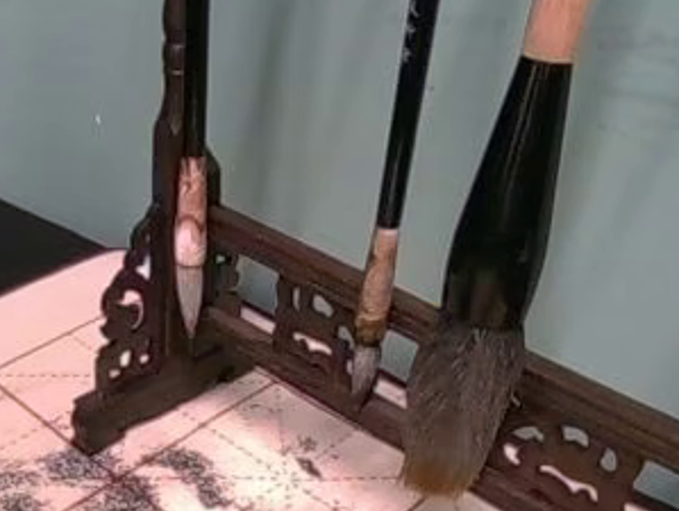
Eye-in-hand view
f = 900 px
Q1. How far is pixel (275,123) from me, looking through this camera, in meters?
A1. 0.444 m

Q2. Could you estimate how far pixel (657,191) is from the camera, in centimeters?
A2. 35.7 cm

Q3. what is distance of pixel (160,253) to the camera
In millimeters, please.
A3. 354 mm

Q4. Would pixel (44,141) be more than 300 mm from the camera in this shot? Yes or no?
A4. Yes

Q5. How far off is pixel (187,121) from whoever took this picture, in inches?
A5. 12.3 in

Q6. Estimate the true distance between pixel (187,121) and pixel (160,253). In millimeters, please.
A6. 64 mm

